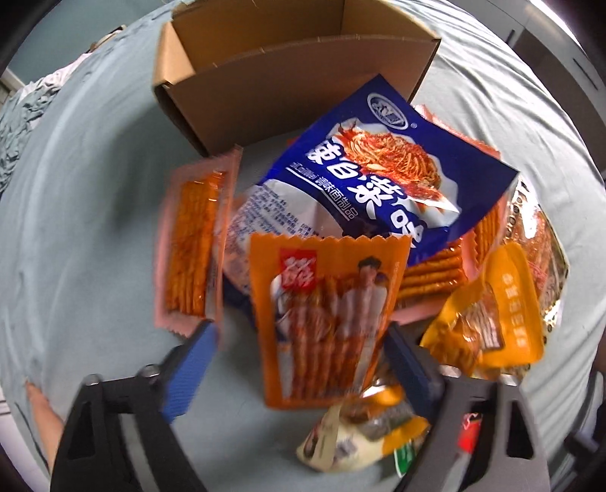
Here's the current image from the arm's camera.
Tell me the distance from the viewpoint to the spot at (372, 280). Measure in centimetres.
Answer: 8.4 centimetres
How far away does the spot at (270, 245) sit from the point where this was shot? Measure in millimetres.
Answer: 81 millimetres
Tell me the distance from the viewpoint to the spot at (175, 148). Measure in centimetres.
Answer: 14.9 centimetres
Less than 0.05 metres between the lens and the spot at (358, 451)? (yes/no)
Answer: No
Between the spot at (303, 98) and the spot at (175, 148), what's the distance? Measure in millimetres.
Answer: 104 millimetres
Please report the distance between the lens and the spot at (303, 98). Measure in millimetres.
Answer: 122 millimetres
